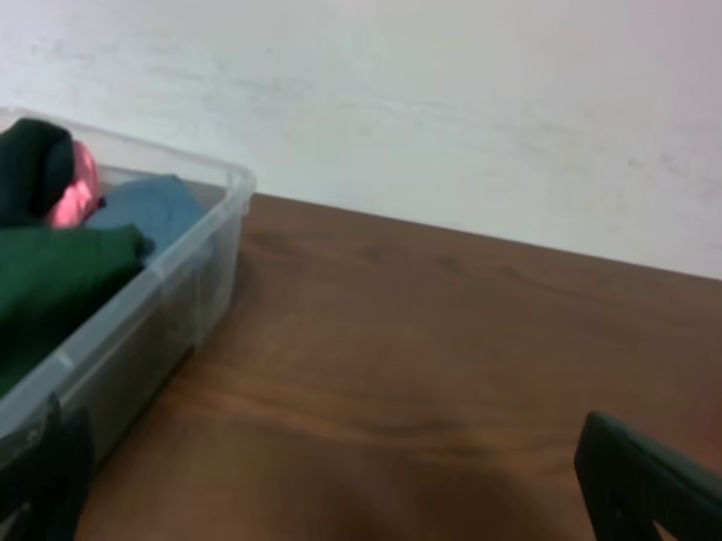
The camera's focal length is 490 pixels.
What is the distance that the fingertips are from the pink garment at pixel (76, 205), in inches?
14.3in
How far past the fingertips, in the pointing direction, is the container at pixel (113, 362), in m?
0.174m
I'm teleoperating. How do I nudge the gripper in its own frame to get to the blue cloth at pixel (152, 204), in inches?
left: 5.9in, down: 1.8in and forward: 12.3in
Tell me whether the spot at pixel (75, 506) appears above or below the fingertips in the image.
below
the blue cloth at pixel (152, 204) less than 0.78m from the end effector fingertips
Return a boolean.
true
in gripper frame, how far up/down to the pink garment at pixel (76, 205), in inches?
down: 1.7in
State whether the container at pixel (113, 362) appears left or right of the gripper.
left
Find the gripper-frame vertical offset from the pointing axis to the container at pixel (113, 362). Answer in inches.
down: 4.1in
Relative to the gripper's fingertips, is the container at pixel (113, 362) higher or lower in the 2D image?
higher
